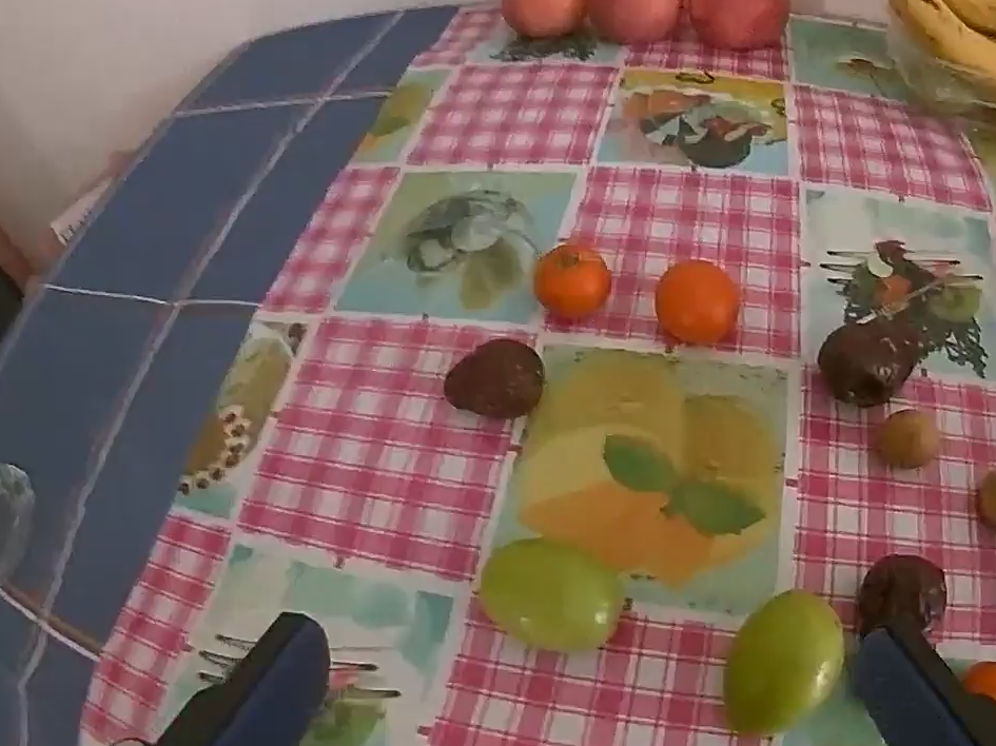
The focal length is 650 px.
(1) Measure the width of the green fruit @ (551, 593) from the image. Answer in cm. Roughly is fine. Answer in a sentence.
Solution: The green fruit @ (551, 593) measures 5 cm across.
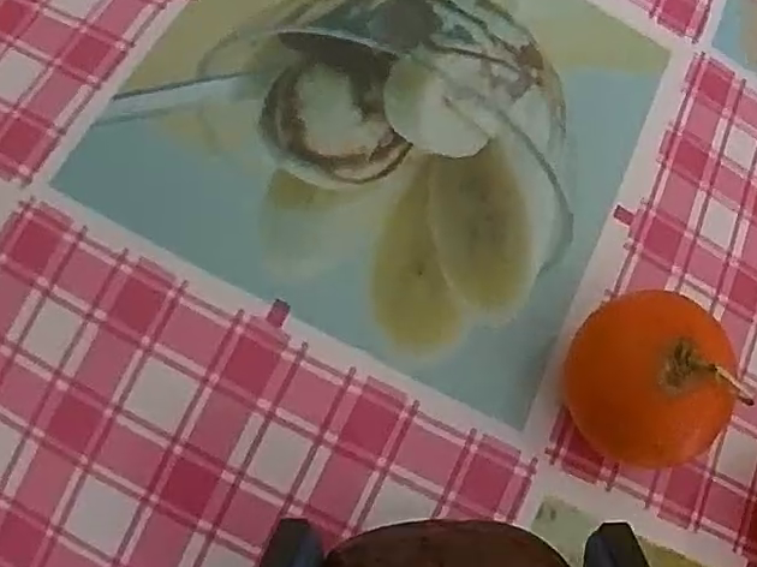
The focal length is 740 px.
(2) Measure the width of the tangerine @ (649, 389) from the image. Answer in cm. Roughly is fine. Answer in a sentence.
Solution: The tangerine @ (649, 389) measures 3 cm across.
